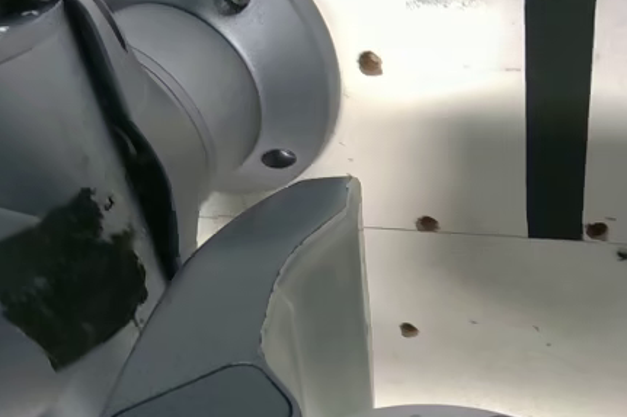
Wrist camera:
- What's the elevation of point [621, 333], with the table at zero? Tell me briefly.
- Point [621, 333] is 0 mm above the table.
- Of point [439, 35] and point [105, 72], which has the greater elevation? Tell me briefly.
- Of point [439, 35] and point [105, 72], point [105, 72] is higher.
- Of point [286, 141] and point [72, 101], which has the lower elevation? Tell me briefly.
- The one that's lower is point [286, 141].
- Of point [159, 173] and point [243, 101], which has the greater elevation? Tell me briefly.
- Of point [159, 173] and point [243, 101], point [159, 173] is higher.
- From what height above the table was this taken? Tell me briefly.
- The camera is 182 mm above the table.
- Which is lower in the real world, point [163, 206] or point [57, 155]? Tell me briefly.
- Of point [163, 206] and point [57, 155], point [163, 206] is lower.
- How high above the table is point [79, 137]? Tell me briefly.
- Point [79, 137] is 102 mm above the table.
